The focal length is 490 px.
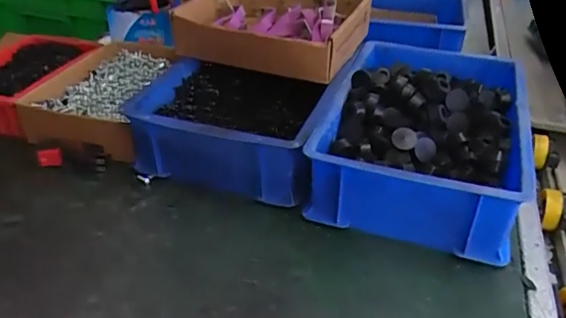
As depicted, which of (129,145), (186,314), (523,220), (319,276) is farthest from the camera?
(129,145)

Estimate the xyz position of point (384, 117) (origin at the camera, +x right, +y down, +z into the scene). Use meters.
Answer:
(0.111, -0.046, 0.541)

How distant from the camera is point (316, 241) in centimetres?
47.4

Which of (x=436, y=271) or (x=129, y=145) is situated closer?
(x=436, y=271)

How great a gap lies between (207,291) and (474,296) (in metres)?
0.23

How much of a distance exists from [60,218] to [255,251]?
0.665 feet

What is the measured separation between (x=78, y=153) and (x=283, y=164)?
25.9cm

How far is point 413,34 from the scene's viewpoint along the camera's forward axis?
758mm

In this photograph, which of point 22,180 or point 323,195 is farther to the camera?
point 22,180

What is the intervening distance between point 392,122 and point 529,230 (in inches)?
6.81

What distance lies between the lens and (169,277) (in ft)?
1.42

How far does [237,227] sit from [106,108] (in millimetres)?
270

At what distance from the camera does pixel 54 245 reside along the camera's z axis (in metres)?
0.47

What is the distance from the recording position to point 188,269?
437 mm

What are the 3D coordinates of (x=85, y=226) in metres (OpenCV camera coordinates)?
(-0.192, 0.065, 0.479)

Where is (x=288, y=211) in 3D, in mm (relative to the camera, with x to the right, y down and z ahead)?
(5, 54, 499)

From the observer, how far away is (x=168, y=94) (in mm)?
579

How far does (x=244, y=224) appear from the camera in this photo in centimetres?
47.9

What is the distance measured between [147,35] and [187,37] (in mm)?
131

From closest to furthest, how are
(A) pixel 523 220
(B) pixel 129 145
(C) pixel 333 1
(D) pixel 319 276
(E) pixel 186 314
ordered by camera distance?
(E) pixel 186 314, (D) pixel 319 276, (A) pixel 523 220, (B) pixel 129 145, (C) pixel 333 1

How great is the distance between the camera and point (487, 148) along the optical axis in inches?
19.61

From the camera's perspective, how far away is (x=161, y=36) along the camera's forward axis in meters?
0.73

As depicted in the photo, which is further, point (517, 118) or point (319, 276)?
point (517, 118)
